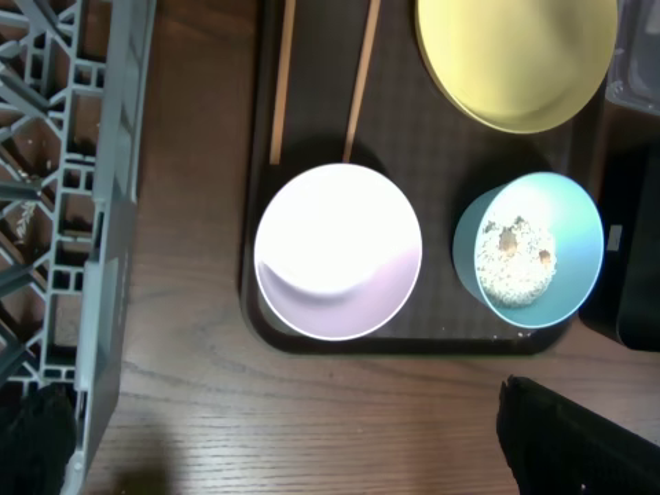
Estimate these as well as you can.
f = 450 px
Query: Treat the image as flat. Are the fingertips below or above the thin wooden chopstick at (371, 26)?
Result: below
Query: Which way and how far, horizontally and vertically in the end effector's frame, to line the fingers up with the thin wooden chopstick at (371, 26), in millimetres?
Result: 71 millimetres to the right, then 75 millimetres up
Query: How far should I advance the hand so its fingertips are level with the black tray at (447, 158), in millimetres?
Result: 290 millimetres
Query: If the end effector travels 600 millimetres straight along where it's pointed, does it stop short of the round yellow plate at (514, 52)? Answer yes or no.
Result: no
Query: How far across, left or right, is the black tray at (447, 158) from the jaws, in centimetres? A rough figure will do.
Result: 14 centimetres to the right
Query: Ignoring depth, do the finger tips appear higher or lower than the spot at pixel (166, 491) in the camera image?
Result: higher
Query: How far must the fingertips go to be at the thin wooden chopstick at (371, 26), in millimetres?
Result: 325 millimetres
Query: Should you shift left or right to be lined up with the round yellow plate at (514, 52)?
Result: right
